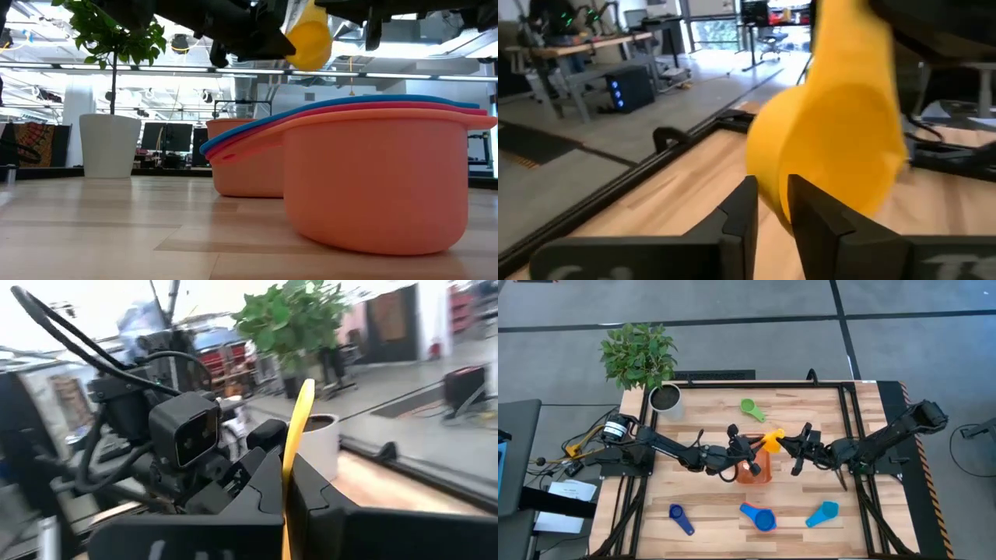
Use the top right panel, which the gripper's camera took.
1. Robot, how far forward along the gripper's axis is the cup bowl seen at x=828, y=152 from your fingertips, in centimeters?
3.0 centimeters
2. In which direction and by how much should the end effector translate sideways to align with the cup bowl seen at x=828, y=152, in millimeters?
Right 33 millimeters
